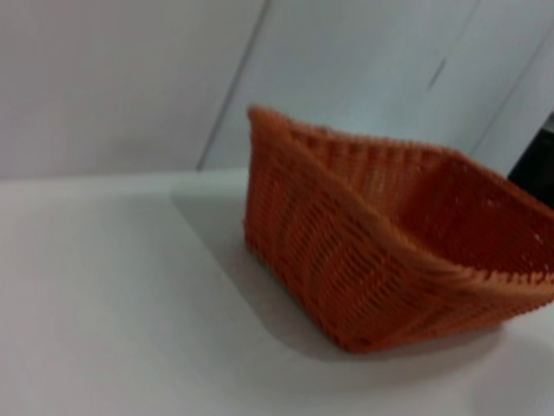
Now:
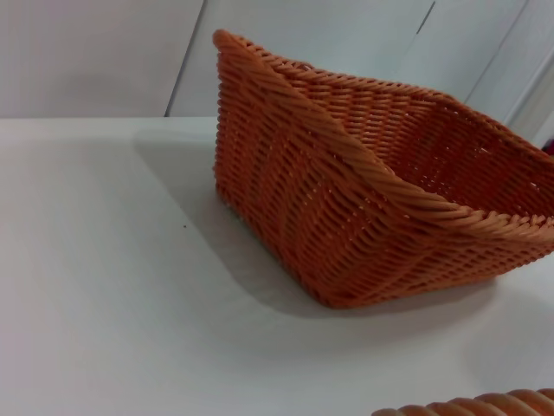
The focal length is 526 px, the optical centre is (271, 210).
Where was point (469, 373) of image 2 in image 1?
[475, 415]
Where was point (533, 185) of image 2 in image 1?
[537, 236]
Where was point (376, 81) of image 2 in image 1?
[390, 139]
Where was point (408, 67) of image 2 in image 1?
[420, 116]
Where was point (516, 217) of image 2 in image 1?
[516, 275]
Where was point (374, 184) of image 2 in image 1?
[389, 248]
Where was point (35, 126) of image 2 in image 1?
[87, 184]
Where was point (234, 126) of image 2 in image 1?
[263, 188]
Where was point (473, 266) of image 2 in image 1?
[478, 316]
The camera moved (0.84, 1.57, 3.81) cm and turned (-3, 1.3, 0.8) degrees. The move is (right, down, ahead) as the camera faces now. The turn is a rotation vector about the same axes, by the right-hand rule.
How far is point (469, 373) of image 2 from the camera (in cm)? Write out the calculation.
In image 1: (475, 415)
Lens distortion: small
Without the rotation = (475, 415) rotated by (3, -1.3, -0.8) degrees = (460, 380)
Shift in x = 460 - 469 = -9 px, too small to triangulate
Estimated depth ≈ 29.9 cm
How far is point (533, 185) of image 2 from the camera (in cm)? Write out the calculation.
In image 1: (537, 236)
Lens distortion: small
Without the rotation = (537, 236) rotated by (3, -1.3, -0.8) degrees = (522, 205)
Shift in y = 205 - 185 = 20 px
Pixels from centre = 205 - 210 = -5 px
Depth = (focal length × move down - pixels from centre × move ahead) / shift = (526 × 1.57 - (-5) × 3.81) / 20 = (825.82 - (-19.05)) / 20 = 844.87 / 20 = 42.2 cm
